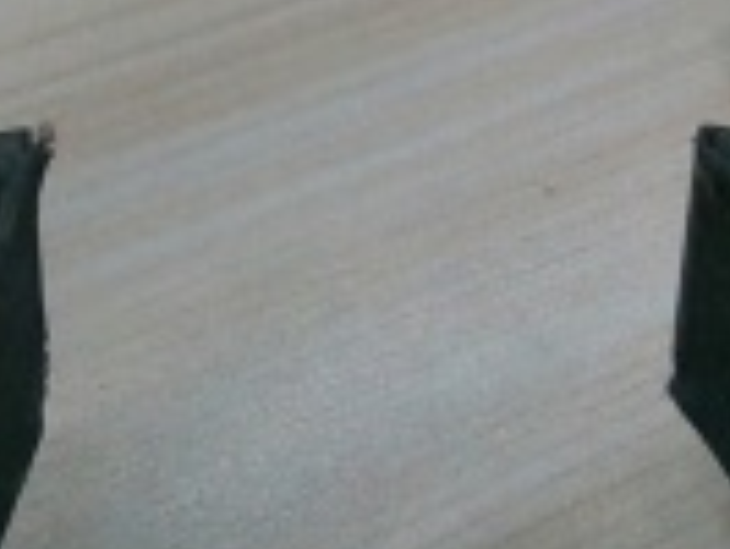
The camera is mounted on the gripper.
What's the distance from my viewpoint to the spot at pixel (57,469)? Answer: approximately 4.8 in
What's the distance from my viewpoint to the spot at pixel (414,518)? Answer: approximately 5.0 in
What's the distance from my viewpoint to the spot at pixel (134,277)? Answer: approximately 5.3 in
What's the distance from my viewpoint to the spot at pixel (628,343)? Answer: approximately 5.6 in
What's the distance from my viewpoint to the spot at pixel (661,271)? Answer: approximately 5.8 in
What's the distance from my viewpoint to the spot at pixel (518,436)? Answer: approximately 5.3 in
